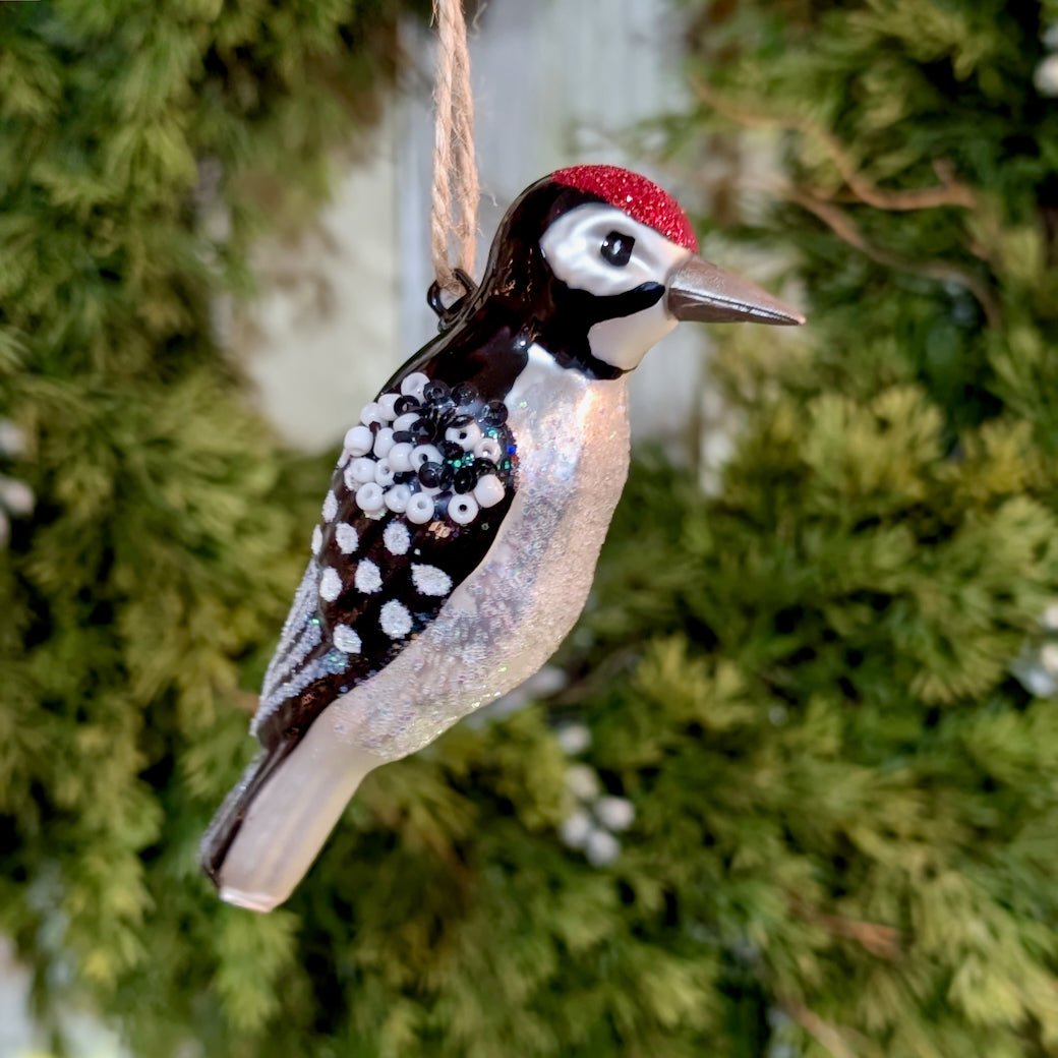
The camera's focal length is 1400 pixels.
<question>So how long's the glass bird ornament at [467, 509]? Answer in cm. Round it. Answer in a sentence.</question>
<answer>The object referred to as the glass bird ornament at [467, 509] is roughly 12 cm long.</answer>
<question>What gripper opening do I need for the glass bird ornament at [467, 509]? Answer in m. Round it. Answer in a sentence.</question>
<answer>Measured across, the glass bird ornament at [467, 509] comes to 0.04 m.</answer>
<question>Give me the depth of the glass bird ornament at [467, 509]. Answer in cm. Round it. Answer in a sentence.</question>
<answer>The glass bird ornament at [467, 509] sits 19 cm from the camera.</answer>
